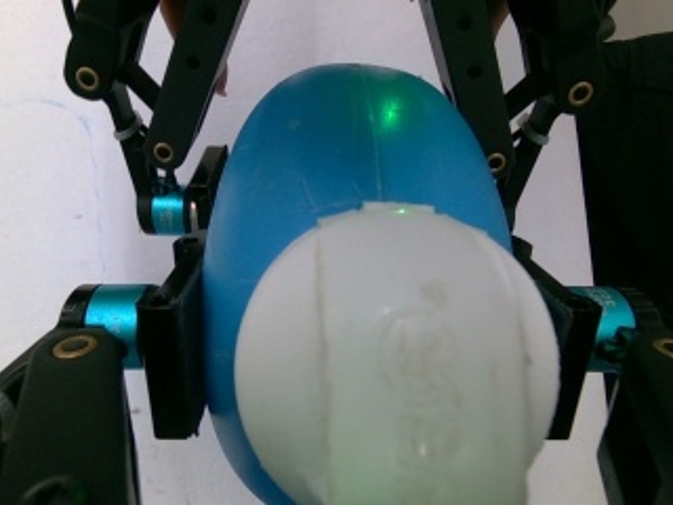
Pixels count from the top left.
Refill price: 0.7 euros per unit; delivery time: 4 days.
Estimate depth: the white cap at (398, 356). (in millimetres) No need to be exact.
54

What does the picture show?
The picture shows a close view of a blue and white object between the black jaws of a mechanical gripper.

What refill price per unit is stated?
The stated refill price is 0.7 euros per unit.

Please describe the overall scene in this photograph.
A smooth blue object with a large white cap-like part is positioned between the black jaws of a gripper. The gripper's linkages have bright blue cylindrical fittings at their joints. The background is mostly pale, with a dark area at the right.

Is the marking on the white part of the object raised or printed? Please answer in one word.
Raised

